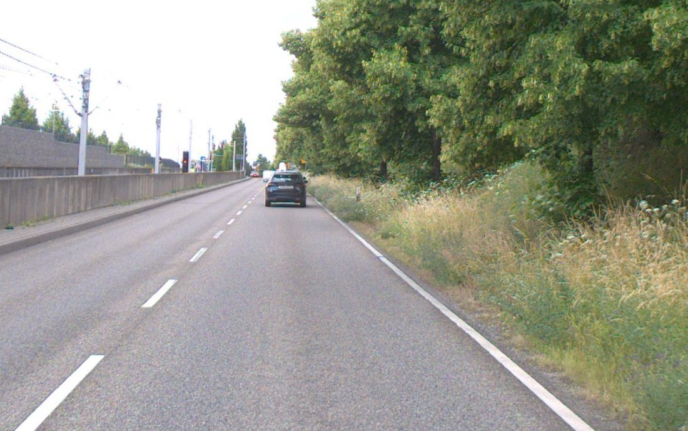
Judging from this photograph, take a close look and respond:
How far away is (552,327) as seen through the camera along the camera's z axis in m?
9.24

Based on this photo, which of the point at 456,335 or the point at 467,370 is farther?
the point at 456,335

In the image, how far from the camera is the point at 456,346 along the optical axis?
30.3 ft

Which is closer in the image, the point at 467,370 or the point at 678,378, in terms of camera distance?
the point at 678,378

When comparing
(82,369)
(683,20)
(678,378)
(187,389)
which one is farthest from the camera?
(683,20)

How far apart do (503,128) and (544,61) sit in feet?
9.08

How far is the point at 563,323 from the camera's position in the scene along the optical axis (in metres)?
9.42

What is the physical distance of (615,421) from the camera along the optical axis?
651 centimetres

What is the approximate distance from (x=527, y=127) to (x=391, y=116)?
1666 cm

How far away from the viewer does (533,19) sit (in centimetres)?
1420

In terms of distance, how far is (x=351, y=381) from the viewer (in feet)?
24.7

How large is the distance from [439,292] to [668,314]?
5.99 meters

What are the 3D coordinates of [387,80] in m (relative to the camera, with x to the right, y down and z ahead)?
(1.14, -3.38, 26.45)

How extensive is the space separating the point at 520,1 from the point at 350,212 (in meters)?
18.9

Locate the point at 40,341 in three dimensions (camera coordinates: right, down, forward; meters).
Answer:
(-2.72, 1.08, 9.03)

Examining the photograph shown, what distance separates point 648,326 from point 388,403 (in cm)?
184

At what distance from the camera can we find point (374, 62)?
85.8 ft

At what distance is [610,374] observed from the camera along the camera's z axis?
7658 mm

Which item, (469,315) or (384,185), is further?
(384,185)

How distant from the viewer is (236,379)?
7501 millimetres

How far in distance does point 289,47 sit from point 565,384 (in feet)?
167

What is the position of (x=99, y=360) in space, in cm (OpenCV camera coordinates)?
(-198, 112, 817)

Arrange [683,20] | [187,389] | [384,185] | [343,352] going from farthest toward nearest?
[384,185], [683,20], [343,352], [187,389]
